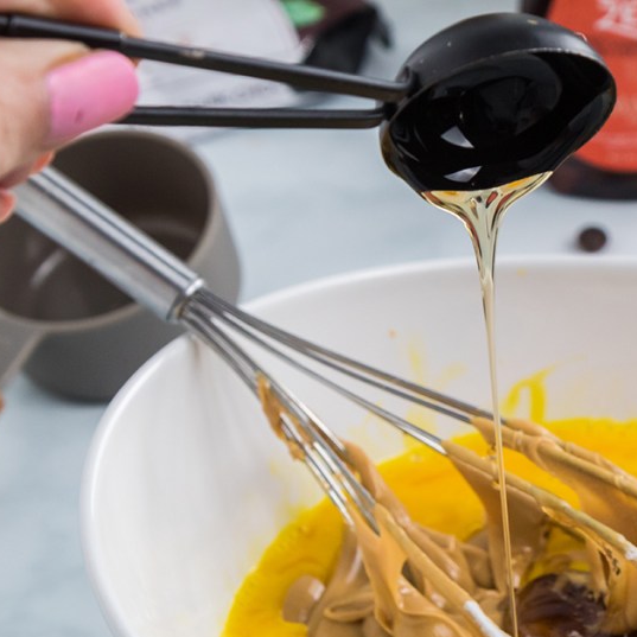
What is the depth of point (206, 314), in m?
0.407
